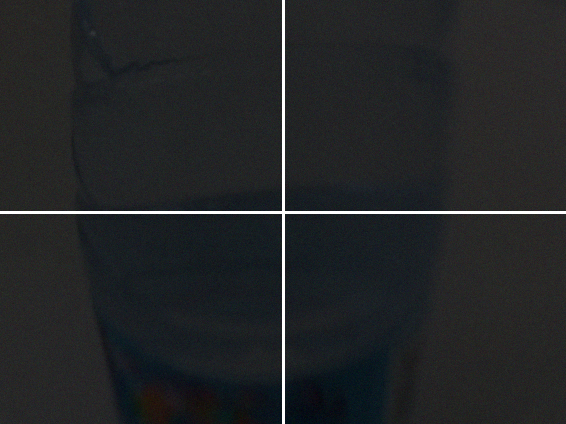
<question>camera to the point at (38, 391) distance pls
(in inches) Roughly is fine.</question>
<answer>9</answer>
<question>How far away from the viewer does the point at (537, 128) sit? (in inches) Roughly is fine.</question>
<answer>13</answer>
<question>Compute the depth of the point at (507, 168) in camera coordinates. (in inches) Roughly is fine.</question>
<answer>13</answer>
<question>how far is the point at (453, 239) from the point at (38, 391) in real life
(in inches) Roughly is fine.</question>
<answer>5</answer>
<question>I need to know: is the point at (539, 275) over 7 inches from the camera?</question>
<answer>Yes.</answer>
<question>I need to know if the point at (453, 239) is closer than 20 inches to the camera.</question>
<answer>Yes.</answer>
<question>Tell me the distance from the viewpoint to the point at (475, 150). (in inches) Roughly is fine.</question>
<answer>13</answer>
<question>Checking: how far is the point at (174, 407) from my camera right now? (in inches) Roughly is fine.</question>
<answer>8</answer>
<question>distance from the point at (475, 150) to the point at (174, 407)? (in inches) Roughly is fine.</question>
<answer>7</answer>
